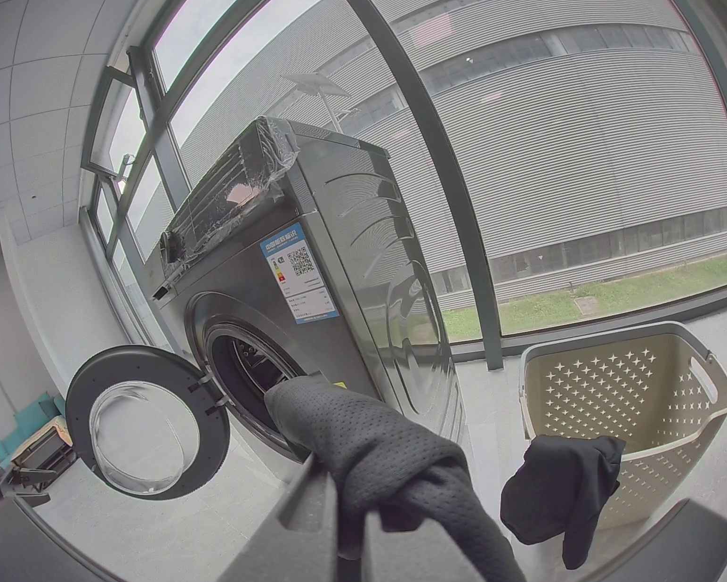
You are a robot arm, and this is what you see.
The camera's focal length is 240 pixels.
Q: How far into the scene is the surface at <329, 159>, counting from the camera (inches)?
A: 11.4
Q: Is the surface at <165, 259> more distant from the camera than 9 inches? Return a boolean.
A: true
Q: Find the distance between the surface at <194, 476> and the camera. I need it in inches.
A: 18.1
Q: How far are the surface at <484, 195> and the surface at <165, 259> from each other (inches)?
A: 36.4
